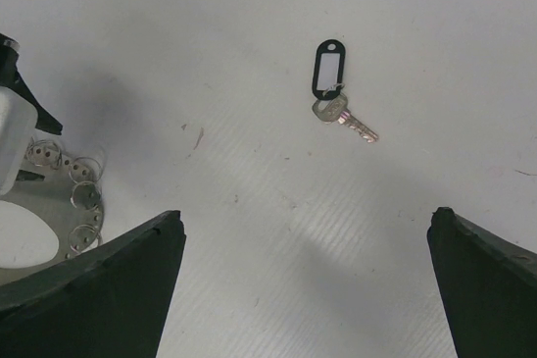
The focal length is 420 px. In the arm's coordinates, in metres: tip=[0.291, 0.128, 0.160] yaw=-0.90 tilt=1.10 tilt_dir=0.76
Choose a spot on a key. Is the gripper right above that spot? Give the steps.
Key: at (333, 112)
Going straight down, the gripper lands at: (344, 239)
Offset right in the picture ~ -0.005 m
Offset up in the picture ~ 0.090 m
Picture right, in the arm's axes = (cos(yaw), sin(yaw)) = (cos(-0.90), sin(-0.90)) = (0.622, -0.783)
Picture up, in the arm's axes = (-sin(yaw), cos(yaw)) = (0.783, 0.622)
Move = offset right * picture right + offset up * picture up = -0.005 * (0.622, -0.783) + 0.090 * (0.783, 0.622) = (0.067, 0.060) m
Target = tip + move = (0.291, 0.128) + (0.067, 0.060) = (0.358, 0.188) m
Length of the move = sqrt(0.067**2 + 0.060**2) = 0.090 m
Lined up (within 0.02 m)? 0.090 >= 0.02, so no
